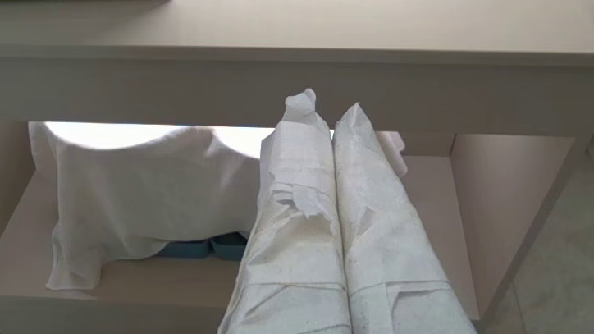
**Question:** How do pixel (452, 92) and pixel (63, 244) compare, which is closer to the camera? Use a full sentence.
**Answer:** Out of pixel (452, 92) and pixel (63, 244), closest to the camera is pixel (452, 92).

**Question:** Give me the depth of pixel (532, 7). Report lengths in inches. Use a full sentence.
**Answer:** The distance from the camera to pixel (532, 7) comes out to 19.8 inches.

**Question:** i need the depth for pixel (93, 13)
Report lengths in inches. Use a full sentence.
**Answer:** Seen from the camera, pixel (93, 13) lies at a depth of 19.6 inches.

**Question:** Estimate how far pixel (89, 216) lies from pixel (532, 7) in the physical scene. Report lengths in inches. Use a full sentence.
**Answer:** The real-world distance between pixel (532, 7) and pixel (89, 216) is approximately 26.0 inches.

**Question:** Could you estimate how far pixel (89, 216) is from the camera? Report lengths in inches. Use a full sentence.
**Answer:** The distance from the camera to pixel (89, 216) comes out to 31.9 inches.

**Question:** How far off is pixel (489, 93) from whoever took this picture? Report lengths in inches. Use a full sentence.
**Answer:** Along the camera's viewing axis, pixel (489, 93) is 19.4 inches out.

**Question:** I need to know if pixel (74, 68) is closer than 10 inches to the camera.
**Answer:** No

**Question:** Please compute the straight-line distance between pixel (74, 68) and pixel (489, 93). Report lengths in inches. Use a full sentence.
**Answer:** Measured in 3D, the distance from pixel (74, 68) to pixel (489, 93) is 15.1 inches.

